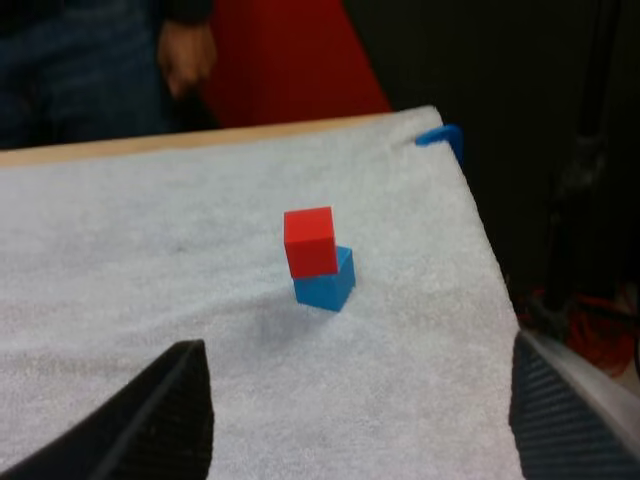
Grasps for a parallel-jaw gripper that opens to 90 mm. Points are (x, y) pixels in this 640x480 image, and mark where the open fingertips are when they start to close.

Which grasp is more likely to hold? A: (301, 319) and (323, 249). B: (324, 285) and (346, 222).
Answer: B

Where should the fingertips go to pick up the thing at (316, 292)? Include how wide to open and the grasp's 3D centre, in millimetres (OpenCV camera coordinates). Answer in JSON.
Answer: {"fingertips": [[262, 245], [365, 246]], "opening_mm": 87, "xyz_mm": [-12, -3, 503]}

